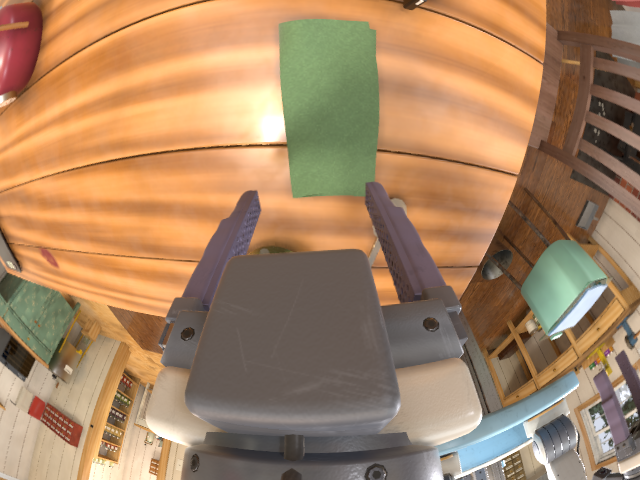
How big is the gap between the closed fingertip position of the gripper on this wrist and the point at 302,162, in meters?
0.071

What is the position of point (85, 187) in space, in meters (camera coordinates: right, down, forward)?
(-0.322, -0.072, 0.217)

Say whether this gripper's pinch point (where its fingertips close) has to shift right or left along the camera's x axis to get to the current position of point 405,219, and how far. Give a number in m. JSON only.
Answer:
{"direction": "right", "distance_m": 0.049}

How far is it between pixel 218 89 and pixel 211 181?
0.095 m

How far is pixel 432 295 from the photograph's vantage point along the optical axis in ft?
0.249

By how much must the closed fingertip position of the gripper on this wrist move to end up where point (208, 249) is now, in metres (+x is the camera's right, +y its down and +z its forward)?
(-0.048, 0.035, -0.058)

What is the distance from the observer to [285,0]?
13.1cm

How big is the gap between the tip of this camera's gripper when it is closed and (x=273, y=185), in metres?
0.086

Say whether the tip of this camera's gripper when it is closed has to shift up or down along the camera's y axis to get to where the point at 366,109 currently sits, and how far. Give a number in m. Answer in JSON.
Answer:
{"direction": "up", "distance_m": 0.086}

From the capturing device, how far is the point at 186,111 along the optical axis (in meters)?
0.186

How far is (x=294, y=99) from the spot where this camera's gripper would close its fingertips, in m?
0.095

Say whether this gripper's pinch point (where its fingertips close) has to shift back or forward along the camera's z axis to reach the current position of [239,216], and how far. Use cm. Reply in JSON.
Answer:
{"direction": "back", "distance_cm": 3.3}

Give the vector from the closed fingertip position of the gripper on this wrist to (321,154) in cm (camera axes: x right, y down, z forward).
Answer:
(0.7, -4.9, 5.2)

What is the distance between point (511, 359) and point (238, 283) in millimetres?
3512

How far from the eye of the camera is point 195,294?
0.084 metres

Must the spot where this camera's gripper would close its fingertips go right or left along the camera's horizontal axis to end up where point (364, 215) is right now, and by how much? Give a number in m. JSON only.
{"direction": "right", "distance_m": 0.054}

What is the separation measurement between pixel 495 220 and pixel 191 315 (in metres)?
0.343

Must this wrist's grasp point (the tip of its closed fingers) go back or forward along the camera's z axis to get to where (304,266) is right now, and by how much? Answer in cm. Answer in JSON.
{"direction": "back", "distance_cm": 11.8}

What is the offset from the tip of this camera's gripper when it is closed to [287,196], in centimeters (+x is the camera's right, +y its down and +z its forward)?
(-2.8, -1.4, 7.9)

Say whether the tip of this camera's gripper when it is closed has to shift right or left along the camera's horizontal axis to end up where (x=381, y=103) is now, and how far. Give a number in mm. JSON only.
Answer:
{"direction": "right", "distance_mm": 61}
